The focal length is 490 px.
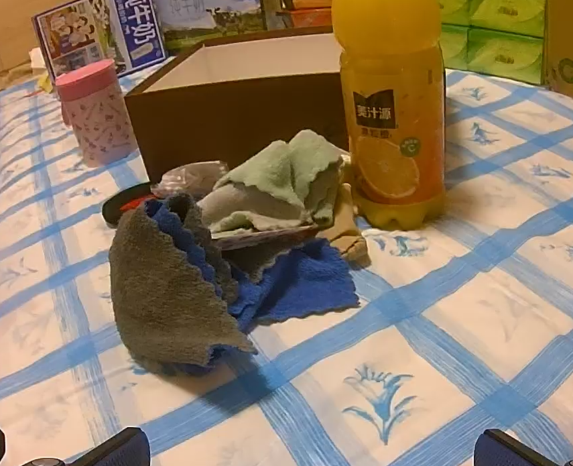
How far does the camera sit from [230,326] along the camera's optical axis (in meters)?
0.33

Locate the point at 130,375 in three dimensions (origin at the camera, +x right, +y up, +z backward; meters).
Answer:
(-0.115, -0.101, -0.343)

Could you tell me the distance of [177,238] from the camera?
33.8cm

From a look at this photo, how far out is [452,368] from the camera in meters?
0.30

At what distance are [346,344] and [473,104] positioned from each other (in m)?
0.47

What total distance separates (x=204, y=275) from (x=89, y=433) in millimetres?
136

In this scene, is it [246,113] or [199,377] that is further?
[246,113]

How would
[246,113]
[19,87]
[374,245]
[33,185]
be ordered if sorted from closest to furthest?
[374,245]
[246,113]
[33,185]
[19,87]

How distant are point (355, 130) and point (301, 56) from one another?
0.33m

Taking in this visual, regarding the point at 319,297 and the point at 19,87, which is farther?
the point at 19,87

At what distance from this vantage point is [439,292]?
36.5cm

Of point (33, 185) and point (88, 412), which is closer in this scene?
point (88, 412)

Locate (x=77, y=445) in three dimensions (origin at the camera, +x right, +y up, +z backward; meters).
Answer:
(-0.144, -0.138, -0.295)

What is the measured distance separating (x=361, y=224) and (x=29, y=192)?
0.48m

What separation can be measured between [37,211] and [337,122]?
39.7 centimetres

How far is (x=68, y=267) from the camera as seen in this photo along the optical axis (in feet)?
1.57

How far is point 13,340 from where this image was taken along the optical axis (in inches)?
15.70

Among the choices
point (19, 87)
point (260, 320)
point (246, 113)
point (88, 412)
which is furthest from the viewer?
point (19, 87)

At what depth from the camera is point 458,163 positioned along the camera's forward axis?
52.6 cm

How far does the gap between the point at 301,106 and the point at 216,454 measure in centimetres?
33.8

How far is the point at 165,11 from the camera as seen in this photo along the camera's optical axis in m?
1.13

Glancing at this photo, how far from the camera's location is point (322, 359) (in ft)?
1.08

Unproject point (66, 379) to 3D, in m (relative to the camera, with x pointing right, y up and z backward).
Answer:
(-0.172, -0.107, -0.348)
